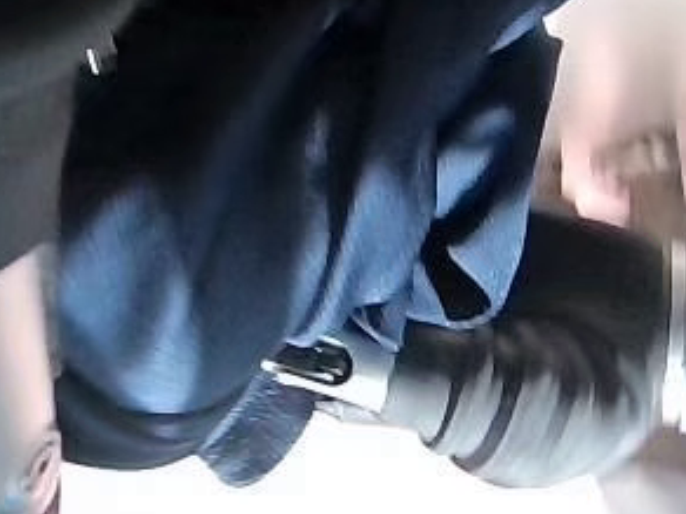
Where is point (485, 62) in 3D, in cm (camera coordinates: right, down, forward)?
(2.6, -3.5, 13.5)

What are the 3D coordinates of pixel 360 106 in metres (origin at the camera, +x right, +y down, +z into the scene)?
(0.003, -0.026, 0.126)

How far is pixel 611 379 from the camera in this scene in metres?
0.210

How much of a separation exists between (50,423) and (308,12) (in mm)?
75

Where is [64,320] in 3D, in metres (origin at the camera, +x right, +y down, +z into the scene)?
(-0.046, 0.010, 0.119)

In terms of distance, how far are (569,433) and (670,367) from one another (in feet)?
0.115

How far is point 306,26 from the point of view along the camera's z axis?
0.122m

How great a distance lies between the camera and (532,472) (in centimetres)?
21.0

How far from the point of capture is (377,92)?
0.125 meters

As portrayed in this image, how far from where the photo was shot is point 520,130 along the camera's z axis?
14.2 cm

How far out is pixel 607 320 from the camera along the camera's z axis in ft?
0.700

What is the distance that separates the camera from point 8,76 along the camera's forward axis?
5.7 cm

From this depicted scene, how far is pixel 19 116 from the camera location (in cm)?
6.3

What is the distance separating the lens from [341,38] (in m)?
0.127
